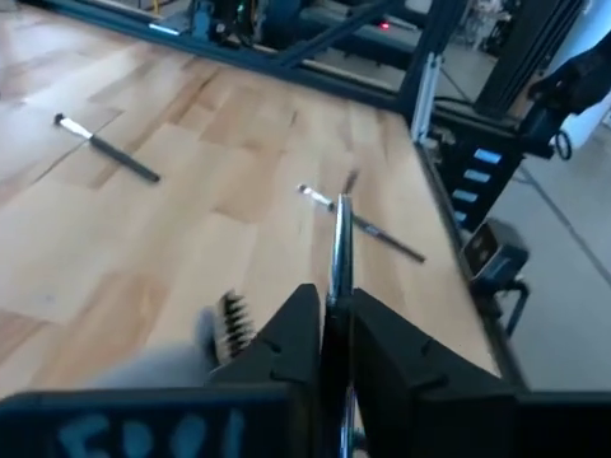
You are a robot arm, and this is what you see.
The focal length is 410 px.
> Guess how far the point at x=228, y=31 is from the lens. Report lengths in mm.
Approx. 684 mm.
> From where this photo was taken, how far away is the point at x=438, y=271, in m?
Approx. 0.366 m.
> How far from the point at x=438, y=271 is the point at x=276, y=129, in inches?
Approx. 10.7 in.
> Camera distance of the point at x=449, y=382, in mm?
Approx. 61 mm.
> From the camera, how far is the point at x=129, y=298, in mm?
Approx. 250 mm.
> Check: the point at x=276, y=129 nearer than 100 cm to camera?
Yep.
